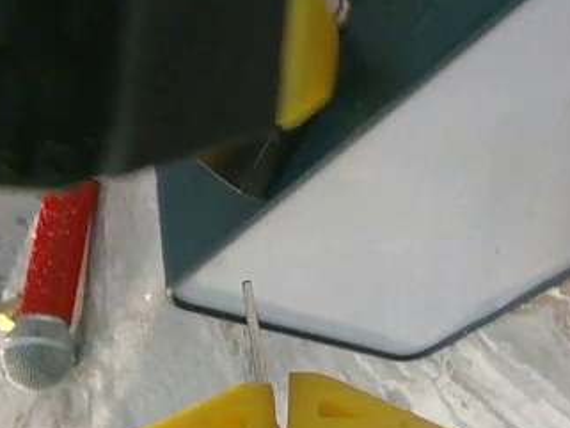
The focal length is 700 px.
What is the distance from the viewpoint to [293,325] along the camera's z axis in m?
0.230

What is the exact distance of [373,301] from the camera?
228 millimetres

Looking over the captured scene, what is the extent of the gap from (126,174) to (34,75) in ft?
0.081

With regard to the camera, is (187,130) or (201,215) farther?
(201,215)

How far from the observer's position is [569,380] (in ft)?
0.772

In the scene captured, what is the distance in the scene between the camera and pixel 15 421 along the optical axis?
0.550 m

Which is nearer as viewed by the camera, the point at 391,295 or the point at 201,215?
the point at 201,215

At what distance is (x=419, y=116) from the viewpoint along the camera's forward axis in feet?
0.520

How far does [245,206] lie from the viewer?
183mm

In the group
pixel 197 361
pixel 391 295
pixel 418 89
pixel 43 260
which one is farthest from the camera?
pixel 43 260

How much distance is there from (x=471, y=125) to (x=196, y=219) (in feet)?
0.265

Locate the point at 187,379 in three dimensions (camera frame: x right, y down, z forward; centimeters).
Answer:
(-5.5, 9.2, 39.7)

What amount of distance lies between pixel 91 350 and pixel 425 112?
395 millimetres

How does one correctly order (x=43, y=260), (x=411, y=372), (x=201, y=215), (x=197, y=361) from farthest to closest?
(x=43, y=260), (x=197, y=361), (x=411, y=372), (x=201, y=215)

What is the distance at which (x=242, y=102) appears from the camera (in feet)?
0.451

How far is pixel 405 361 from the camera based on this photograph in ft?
0.939

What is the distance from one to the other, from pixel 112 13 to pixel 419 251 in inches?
4.72

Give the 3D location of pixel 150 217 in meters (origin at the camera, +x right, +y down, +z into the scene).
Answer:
(-0.096, 0.002, 0.493)

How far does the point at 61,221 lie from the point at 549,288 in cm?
39.5

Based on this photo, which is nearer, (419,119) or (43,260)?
(419,119)

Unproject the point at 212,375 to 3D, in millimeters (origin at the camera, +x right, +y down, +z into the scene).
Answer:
(-39, 86, 381)

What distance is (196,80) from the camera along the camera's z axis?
130 mm

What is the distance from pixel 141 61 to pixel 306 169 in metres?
0.059
